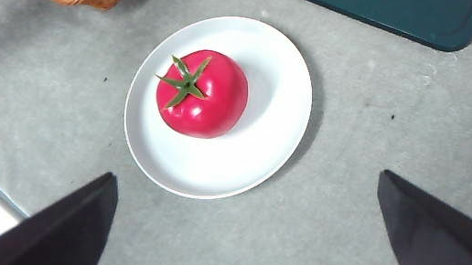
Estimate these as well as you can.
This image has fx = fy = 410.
### Could you tell me how far apart the tomato seen at (205, 93) and the plate seen at (273, 129) really are, in millimetres? Answer in a sentence.
Taking depth into account, the tomato and the plate are 76 mm apart.

### Is the breadth of the plate smaller than 300 mm? Answer yes or no.
Yes.

